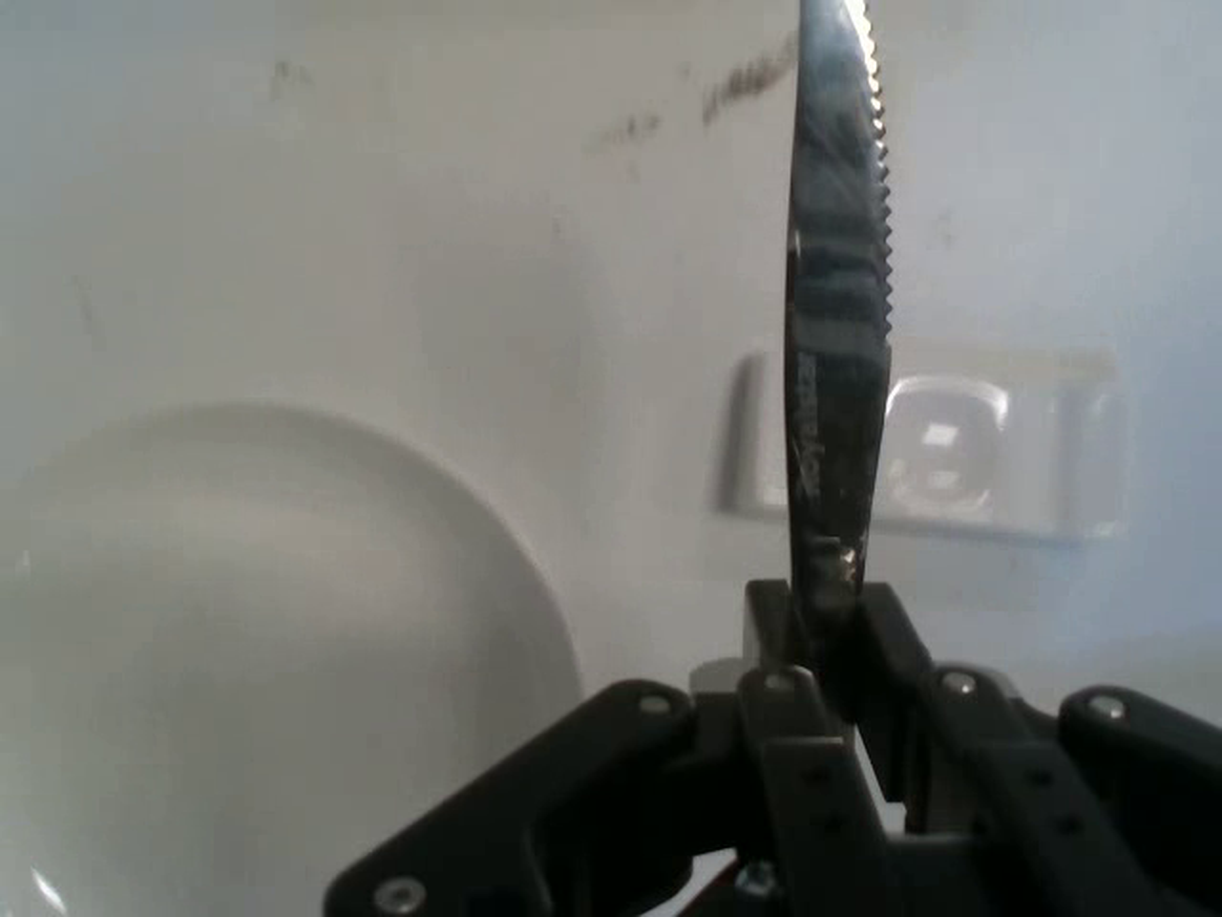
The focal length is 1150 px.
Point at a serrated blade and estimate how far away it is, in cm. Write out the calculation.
Position in the image: (837, 354)
Edge pixels: (787, 319), (886, 319)
Apparent size = 886 - 787 = 99 px
Real size ≈ 1.4 cm
Depth = focal length * real size / apparent size = 1150 * 1.4 / 99 = 16.3 cm
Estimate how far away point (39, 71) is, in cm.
30.6
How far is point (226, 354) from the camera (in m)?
0.31
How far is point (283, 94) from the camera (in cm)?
30.8
